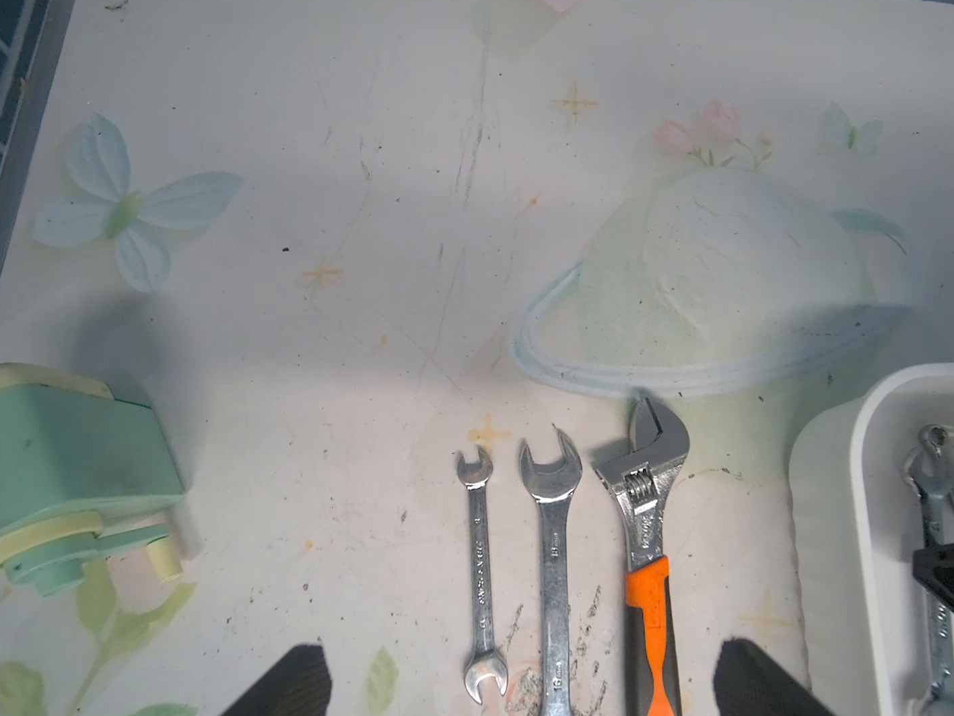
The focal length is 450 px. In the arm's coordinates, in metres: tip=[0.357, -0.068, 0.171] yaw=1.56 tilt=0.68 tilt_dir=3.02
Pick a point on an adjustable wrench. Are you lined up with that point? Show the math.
Adjustable wrench: pixel (639, 476)
Going straight down, the gripper lands at: (495, 548)
Offset right in the image ≈ 0.080 m
Offset up in the image ≈ 0.037 m
Image right, in the arm's axes = (cos(yaw), sin(yaw)) = (cos(1.56), sin(1.56)) = (0.011, 1.000)
Image up, in the arm's axes = (-sin(yaw), cos(yaw)) = (-1.000, 0.011)
Move = offset right * image right + offset up * image up = 0.080 * (0.011, 1.000) + 0.037 * (-1.000, 0.011) = (-0.036, 0.080) m
New position = tip + move = (0.357, -0.068) + (-0.036, 0.080) = (0.321, 0.012) m
Length of the move = sqrt((-0.036)^2 + 0.080^2) = 0.088 m
Lined up (within 0.02 m)? 0.088 >= 0.02, so no
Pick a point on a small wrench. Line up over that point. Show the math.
Small wrench: pixel (940, 709)
Going straight down, the gripper lands at: (495, 548)
Offset right in the image ≈ 0.245 m
Offset up in the image ≈ -0.080 m
Image right, in the arm's axes = (cos(yaw), sin(yaw)) = (cos(1.56), sin(1.56)) = (0.011, 1.000)
Image up, in the arm's axes = (-sin(yaw), cos(yaw)) = (-1.000, 0.011)
Move = offset right * image right + offset up * image up = 0.245 * (0.011, 1.000) + (-0.080) * (-1.000, 0.011) = (0.083, 0.244) m
New position = tip + move = (0.357, -0.068) + (0.083, 0.244) = (0.440, 0.176) m
Length of the move = sqrt(0.083^2 + 0.244^2) = 0.258 m
Lined up before the move (within 0.02 m)? 0.258 >= 0.02, so no
